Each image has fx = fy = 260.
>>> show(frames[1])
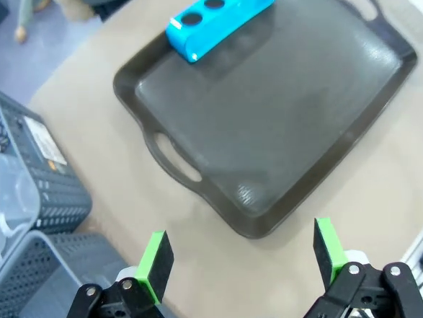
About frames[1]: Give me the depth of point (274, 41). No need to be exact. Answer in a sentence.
Seen from the camera, point (274, 41) lies at a depth of 34 centimeters.
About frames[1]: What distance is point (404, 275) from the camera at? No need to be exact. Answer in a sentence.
Point (404, 275) appears at a camera distance of 7 centimeters.
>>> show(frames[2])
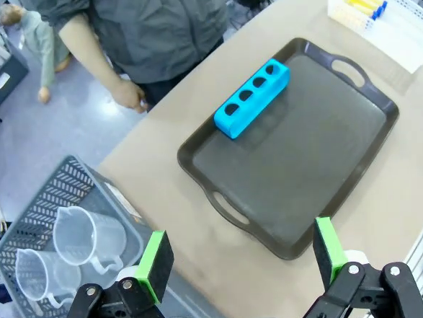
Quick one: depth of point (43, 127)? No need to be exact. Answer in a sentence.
Seen from the camera, point (43, 127) lies at a depth of 176 centimeters.
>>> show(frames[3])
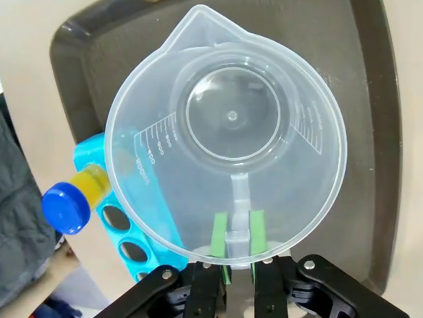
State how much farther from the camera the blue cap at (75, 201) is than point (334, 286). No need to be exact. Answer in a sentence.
How much farther the blue cap at (75, 201) is than point (334, 286) from the camera: 6 centimeters.
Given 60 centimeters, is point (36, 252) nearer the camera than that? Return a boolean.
true
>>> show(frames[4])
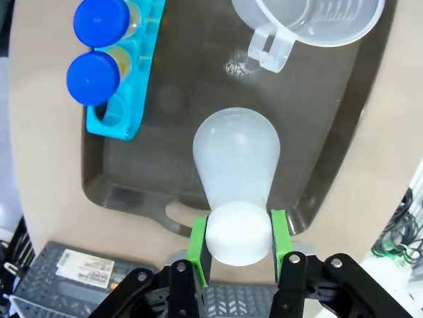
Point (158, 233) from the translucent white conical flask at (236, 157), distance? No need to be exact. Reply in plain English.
Straight-line distance, point (158, 233) to the translucent white conical flask at (236, 157): 22 centimeters.
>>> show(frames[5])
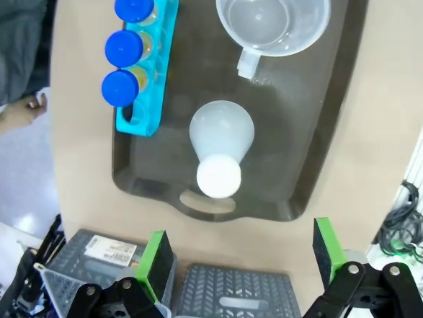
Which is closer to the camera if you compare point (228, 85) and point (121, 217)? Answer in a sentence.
From the camera's viewpoint, the closer of point (228, 85) and point (121, 217) is point (228, 85).
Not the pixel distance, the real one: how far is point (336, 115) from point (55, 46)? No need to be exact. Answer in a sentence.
distance from point (336, 115) to point (55, 46) is roughly 40 centimeters
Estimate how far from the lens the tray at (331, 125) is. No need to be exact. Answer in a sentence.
In this image, the depth of the tray at (331, 125) is roughly 32 centimeters.
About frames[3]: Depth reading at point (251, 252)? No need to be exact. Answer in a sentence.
Point (251, 252) lies at roughly 11 centimeters from the camera.
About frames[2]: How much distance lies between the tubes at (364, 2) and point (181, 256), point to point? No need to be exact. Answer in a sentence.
The 3D distance between the tubes at (364, 2) and point (181, 256) comes to 77 centimeters.
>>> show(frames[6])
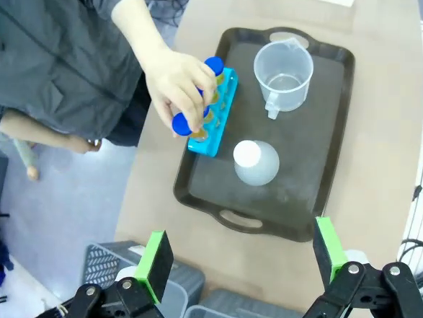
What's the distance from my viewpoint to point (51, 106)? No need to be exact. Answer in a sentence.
Relative to the camera, point (51, 106) sits at a depth of 52 centimeters.
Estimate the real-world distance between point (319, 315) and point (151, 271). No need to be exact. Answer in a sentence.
The distance from point (319, 315) to point (151, 271) is 7 centimeters.
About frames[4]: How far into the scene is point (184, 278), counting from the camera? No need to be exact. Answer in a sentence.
Along the camera's viewing axis, point (184, 278) is 10 centimeters out.
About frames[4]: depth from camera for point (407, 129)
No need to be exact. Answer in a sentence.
The scene depth at point (407, 129) is 30 centimeters.
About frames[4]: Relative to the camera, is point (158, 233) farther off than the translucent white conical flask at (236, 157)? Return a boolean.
true
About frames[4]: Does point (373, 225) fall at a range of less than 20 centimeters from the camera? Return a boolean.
false
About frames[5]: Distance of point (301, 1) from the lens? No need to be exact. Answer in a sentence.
From the lens, point (301, 1) is about 22 centimeters away.
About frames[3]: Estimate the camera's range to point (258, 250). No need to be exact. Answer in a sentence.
The camera's distance to point (258, 250) comes out to 11 centimeters.
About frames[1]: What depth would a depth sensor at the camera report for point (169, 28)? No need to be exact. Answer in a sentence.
From the lens, point (169, 28) is about 30 centimeters away.
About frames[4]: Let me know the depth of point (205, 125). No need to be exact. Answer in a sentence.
Point (205, 125) sits 23 centimeters from the camera.
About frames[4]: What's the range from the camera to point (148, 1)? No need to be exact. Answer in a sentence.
The range from the camera to point (148, 1) is 17 centimeters.
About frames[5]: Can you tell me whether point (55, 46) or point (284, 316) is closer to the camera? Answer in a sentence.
Looking at point (55, 46) and point (284, 316), the camera sits closer to point (55, 46).
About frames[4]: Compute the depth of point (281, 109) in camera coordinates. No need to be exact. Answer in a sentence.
From the lens, point (281, 109) is about 27 centimeters away.
